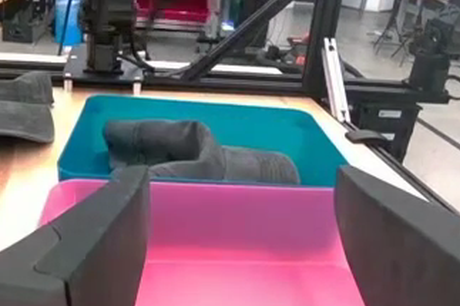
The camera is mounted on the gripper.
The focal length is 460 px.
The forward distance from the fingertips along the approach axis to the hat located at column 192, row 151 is 27.7 cm.
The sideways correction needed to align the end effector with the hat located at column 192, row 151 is 2.0 cm left.
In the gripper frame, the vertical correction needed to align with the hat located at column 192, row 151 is 12.0 cm down.
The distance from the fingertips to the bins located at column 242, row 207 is 26.8 cm.
